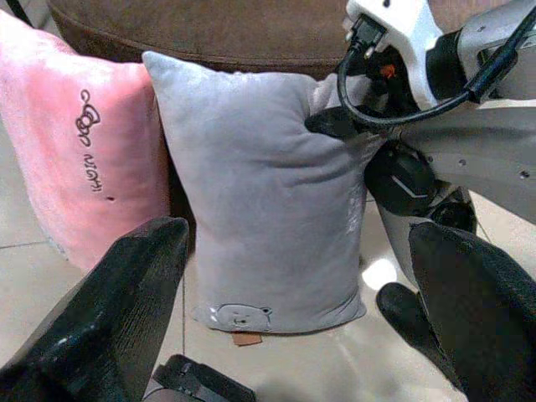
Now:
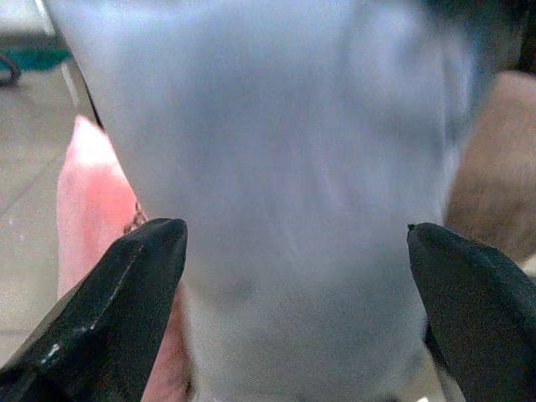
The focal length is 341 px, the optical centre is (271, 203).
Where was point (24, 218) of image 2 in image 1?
out of view
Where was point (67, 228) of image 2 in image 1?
[21, 125]
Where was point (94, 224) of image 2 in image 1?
[48, 115]
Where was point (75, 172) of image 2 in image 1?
[14, 65]
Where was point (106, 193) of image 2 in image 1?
[53, 82]
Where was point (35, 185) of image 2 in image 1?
out of view
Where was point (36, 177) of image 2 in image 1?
out of view
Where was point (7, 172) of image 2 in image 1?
out of view
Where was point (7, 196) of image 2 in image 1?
out of view
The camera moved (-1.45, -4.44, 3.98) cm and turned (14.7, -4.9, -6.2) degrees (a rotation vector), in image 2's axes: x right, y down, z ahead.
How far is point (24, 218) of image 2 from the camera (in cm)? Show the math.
In image 1: out of view, so can't triangulate
Estimated depth ≈ 81.4 cm
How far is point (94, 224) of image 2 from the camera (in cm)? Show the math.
In image 1: (48, 115)
Lens distortion: small
Without the rotation = (48, 115) rotated by (-14.7, 4.9, 6.2) degrees = (100, 186)
Parallax in y = 186 - 224 = -38 px
Pixels from centre = 186 - 203 = -17 px
Depth = (focal length × move down - pixels from centre × move ahead) / parallax = (341 × (-4.44) - (-17) × 3.98) / (-38) = (-1514.04 - (-67.66)) / (-38) = -1446.38 / (-38) = 38.1 cm
